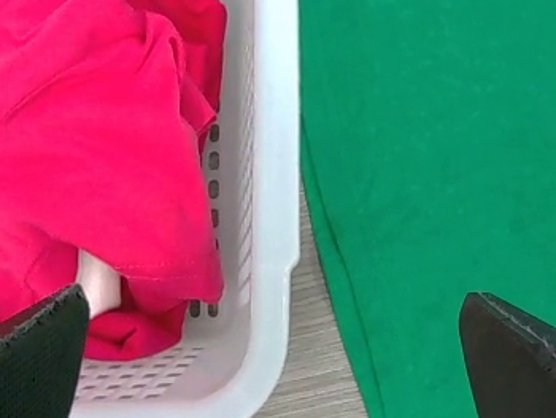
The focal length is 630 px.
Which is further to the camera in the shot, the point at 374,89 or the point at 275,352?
the point at 374,89

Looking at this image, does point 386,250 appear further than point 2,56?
Yes

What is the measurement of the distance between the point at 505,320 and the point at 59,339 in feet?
0.301

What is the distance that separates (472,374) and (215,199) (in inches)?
8.46

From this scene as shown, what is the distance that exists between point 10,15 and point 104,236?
0.313 ft

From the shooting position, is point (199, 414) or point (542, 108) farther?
point (542, 108)

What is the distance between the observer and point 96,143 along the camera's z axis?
25.2cm

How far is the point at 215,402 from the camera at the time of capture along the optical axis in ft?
0.705

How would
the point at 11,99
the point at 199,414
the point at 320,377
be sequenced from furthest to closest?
the point at 320,377 → the point at 11,99 → the point at 199,414

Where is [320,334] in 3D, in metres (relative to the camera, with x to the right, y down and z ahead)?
(0.022, 0.065, 0.320)

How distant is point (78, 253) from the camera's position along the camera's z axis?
27.0 centimetres

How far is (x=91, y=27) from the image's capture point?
0.256 meters

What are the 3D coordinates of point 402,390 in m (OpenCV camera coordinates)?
(0.062, 0.090, 0.307)

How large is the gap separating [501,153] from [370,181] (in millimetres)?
70

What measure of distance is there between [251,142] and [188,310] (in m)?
0.118

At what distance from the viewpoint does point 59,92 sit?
251 mm

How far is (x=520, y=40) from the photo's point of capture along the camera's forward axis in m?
0.339

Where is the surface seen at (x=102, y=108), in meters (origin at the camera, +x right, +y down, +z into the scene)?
(-0.071, -0.040, 0.254)

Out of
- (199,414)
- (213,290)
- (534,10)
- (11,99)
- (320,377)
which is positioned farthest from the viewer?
(534,10)

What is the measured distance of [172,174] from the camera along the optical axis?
10.37 inches

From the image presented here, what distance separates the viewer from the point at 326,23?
354 mm

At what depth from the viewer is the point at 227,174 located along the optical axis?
33.8 centimetres
